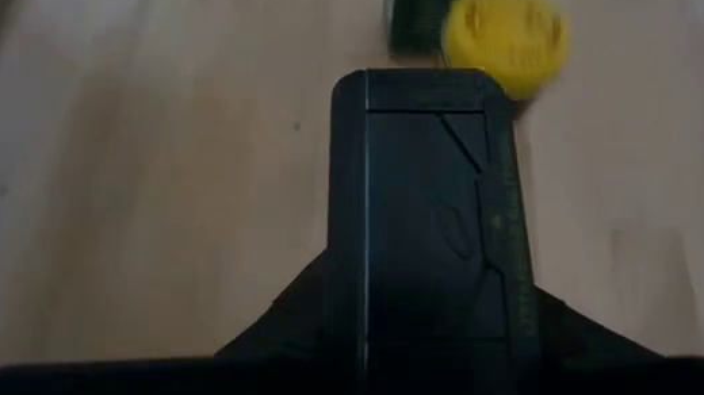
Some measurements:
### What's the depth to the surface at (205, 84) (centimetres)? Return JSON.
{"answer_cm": 28.5}

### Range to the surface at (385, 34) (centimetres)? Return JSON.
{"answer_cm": 29.8}

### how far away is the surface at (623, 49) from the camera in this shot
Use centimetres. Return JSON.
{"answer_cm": 29.4}

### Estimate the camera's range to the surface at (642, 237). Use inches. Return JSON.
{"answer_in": 9.8}

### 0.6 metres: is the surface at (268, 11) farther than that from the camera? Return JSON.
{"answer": false}

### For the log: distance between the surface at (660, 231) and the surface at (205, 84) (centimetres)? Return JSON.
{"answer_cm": 29.4}

